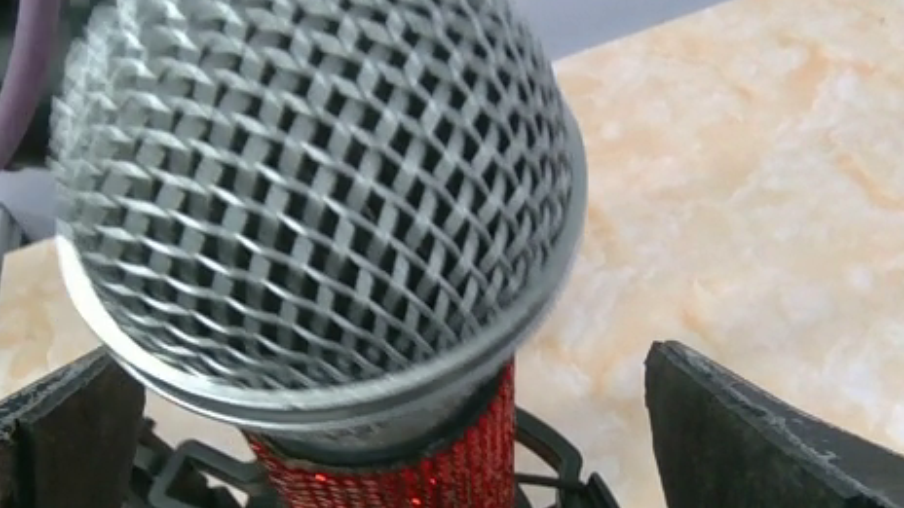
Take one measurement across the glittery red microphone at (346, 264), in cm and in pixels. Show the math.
True size ≈ 4.4 cm
Opposite edges: (186, 404), (554, 83)
Size in the image = √((554 − 186)² + (404 − 83)²) = 488 px
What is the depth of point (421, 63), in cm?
7.0
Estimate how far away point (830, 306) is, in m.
0.41
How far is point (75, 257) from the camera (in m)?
0.08
